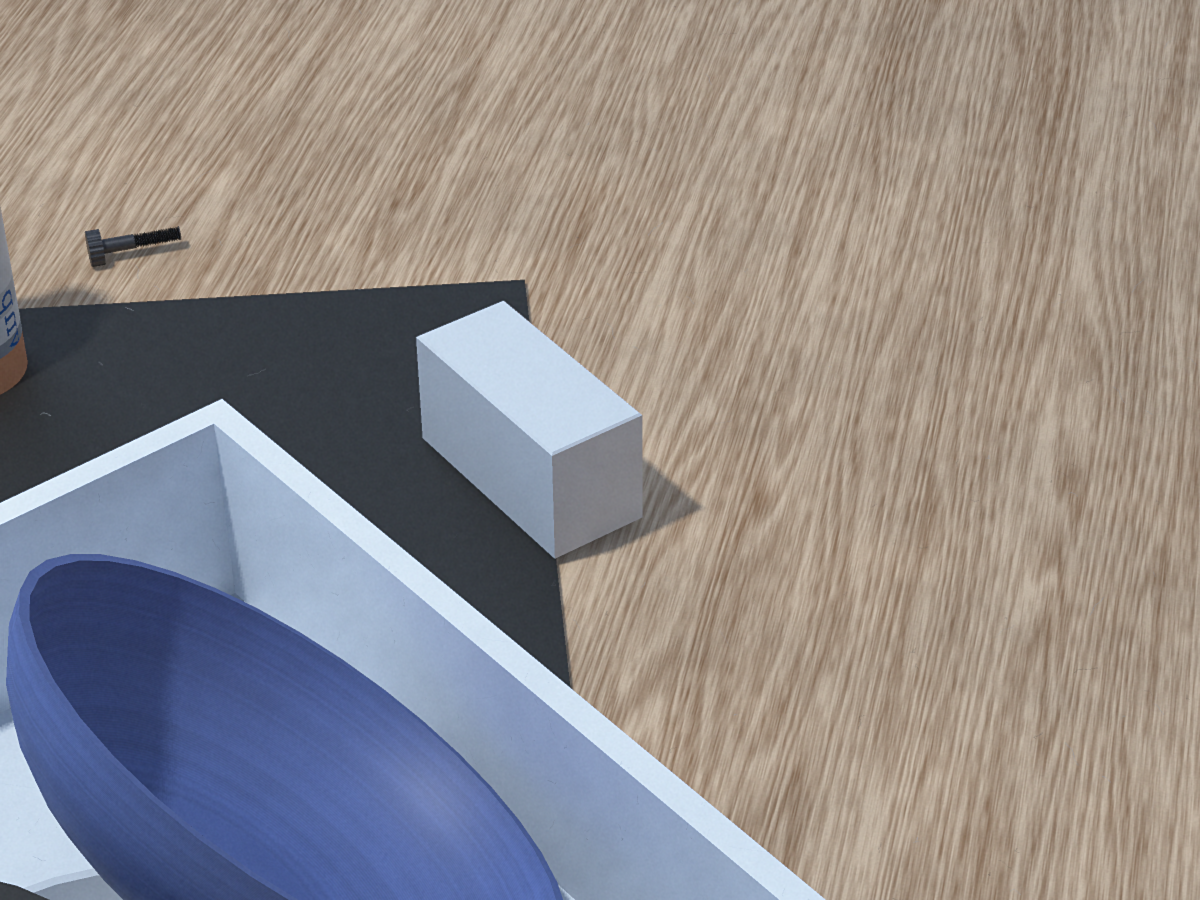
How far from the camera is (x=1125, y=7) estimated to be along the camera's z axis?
4.043 feet

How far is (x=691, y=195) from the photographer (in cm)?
111.4

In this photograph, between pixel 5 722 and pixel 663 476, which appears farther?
pixel 663 476

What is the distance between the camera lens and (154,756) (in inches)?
30.24

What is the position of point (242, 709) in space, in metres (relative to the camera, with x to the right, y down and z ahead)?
(-0.105, 0.076, 0.795)

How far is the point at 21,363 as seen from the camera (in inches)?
39.93

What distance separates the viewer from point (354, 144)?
3.765 ft

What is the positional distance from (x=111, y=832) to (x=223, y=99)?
0.58m

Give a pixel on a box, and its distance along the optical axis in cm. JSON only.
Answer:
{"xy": [531, 428], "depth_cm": 91.3}

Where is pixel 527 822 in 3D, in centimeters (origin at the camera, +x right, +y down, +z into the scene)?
(-2.2, 11.1, 80.9)

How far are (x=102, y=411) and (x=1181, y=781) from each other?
1.350 feet

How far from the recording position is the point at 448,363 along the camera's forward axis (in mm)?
943

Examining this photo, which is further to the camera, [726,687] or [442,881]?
[726,687]

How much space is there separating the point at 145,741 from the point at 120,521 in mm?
116

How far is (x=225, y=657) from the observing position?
0.80m

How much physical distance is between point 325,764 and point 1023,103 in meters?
0.51

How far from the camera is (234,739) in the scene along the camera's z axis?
0.79m

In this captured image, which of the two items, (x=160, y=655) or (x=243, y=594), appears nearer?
(x=160, y=655)
